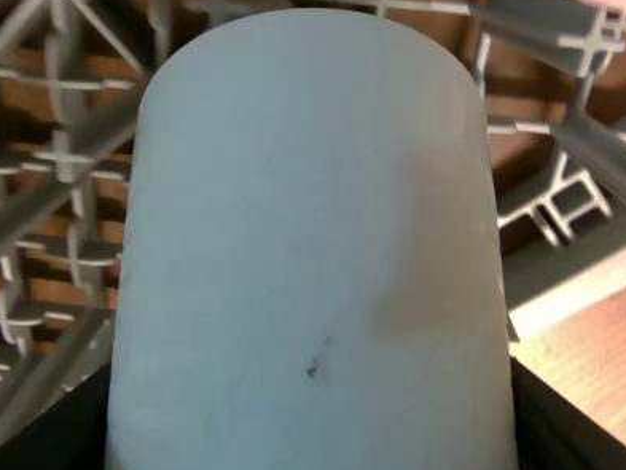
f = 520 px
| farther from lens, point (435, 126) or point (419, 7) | point (419, 7) |
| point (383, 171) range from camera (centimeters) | 7.8 |
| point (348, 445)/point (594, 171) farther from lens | point (594, 171) |
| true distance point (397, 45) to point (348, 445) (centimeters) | 6.3 |
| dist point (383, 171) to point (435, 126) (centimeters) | 1.4 |
